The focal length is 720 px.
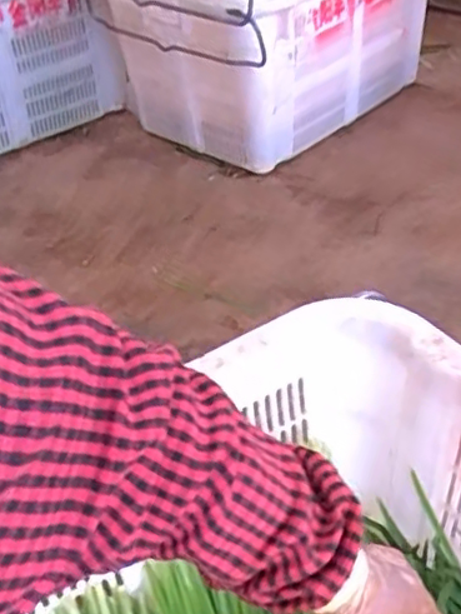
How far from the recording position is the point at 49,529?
33.6 centimetres

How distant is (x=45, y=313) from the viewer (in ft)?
1.120

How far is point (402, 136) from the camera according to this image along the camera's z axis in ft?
4.888

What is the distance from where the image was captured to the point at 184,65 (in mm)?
1311

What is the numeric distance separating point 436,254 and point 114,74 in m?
0.843

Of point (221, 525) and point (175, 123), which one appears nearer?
point (221, 525)

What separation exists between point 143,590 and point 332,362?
0.799 feet

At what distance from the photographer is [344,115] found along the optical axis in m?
1.450

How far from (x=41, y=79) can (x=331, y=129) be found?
24.05 inches

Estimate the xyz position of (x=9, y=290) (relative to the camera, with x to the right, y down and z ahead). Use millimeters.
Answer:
(-103, -8, 344)

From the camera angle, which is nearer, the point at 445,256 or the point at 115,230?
the point at 445,256

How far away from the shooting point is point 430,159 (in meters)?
1.406

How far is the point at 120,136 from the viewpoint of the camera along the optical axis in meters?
1.573

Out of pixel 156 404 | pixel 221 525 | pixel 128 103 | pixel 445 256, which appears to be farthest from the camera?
pixel 128 103

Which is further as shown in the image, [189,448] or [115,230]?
[115,230]

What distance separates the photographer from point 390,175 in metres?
1.367

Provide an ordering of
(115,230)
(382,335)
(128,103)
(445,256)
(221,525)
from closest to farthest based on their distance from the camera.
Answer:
(221,525), (382,335), (445,256), (115,230), (128,103)

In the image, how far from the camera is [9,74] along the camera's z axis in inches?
56.52

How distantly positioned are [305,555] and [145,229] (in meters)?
0.974

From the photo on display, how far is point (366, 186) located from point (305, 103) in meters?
0.247

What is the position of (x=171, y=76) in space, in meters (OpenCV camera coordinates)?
(-0.112, -0.439, 1.361)

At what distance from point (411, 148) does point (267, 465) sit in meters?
1.145

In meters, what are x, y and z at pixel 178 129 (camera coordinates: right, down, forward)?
(-0.108, -0.365, 1.468)
